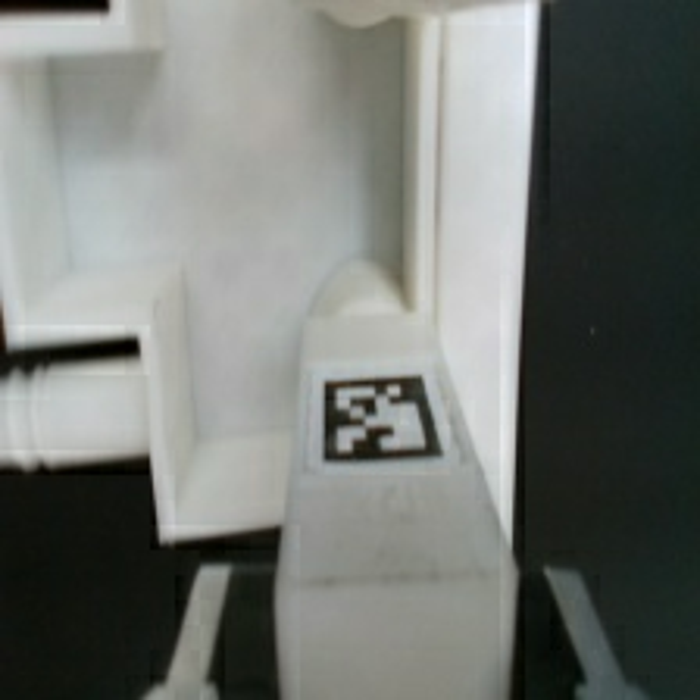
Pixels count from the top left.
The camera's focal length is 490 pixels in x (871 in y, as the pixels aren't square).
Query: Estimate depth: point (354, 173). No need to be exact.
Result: Maybe 0.14m.
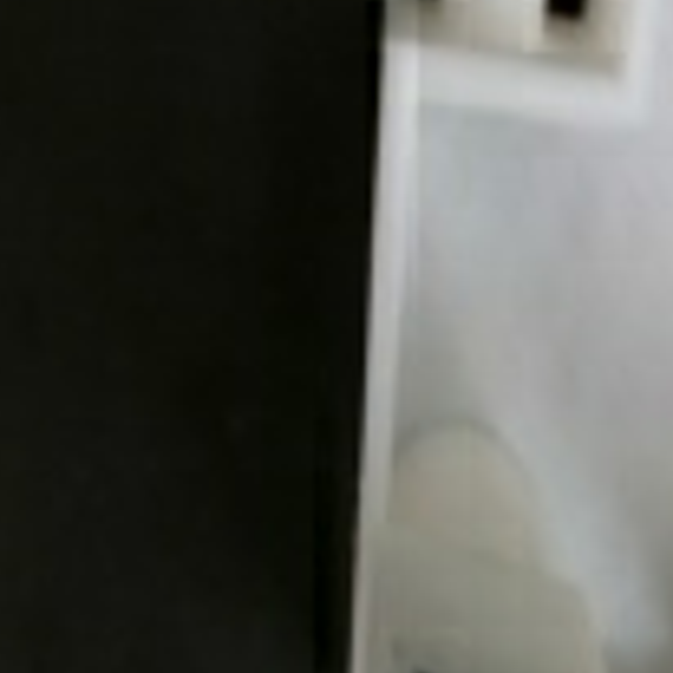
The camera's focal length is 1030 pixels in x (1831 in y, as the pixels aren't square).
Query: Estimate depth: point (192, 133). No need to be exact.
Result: Maybe 0.17m.
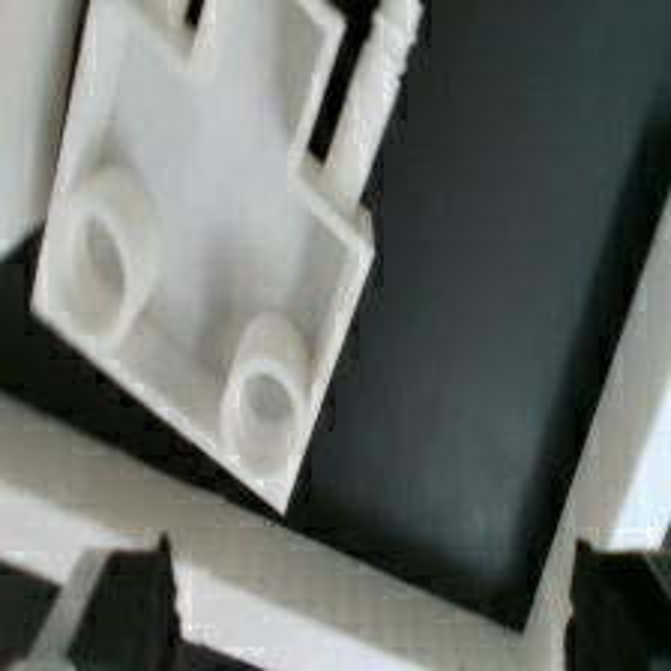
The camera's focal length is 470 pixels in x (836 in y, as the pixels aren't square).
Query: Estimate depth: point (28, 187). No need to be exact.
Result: Maybe 0.17m.
